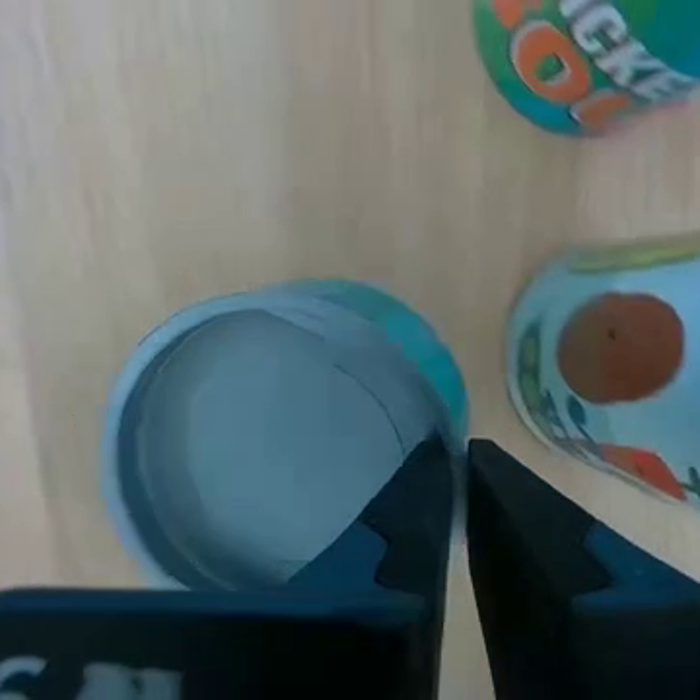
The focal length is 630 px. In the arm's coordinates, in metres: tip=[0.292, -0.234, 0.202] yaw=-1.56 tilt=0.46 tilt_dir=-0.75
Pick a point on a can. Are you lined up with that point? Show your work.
Can: at (275, 432)
Going straight down, the gripper lands at: (361, 426)
Gap right in the picture ≈ -0.028 m
Gap up in the picture ≈ 0.004 m
Picture right, in the arm's axes = (cos(yaw), sin(yaw)) = (cos(-1.56), sin(-1.56)) = (0.011, -1.000)
Picture up, in the arm's axes = (-sin(yaw), cos(yaw)) = (1.000, 0.011)
Move = gap right × picture right + gap up × picture up = -0.028 × (0.011, -1.000) + 0.004 × (1.000, 0.011) = (0.004, 0.028) m
Target = tip + move = (0.292, -0.234) + (0.004, 0.028) = (0.296, -0.206) m
Length of the move = √(0.004² + 0.028²) = 0.028 m
Lined up (within 0.02 m)? 0.028 ≥ 0.02, so no
